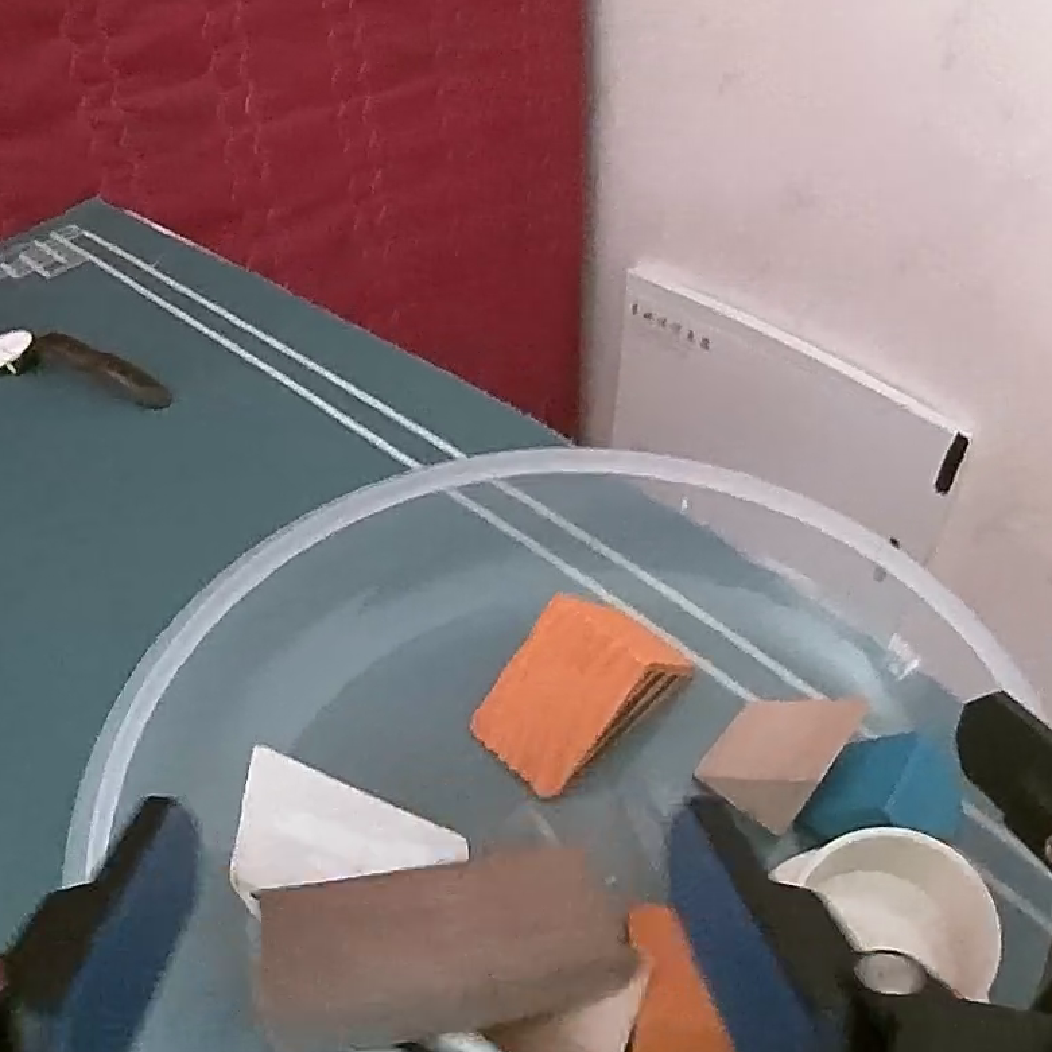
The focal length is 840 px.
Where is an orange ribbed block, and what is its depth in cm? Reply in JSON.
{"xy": [570, 707], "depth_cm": 19.2}
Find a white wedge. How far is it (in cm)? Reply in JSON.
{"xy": [327, 829], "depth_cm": 15.4}
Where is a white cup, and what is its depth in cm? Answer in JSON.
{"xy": [907, 896], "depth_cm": 15.2}
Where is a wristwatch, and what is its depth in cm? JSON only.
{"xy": [39, 349], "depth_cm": 33.0}
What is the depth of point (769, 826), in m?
0.183
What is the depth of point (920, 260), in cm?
59.4
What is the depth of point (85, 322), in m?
0.367
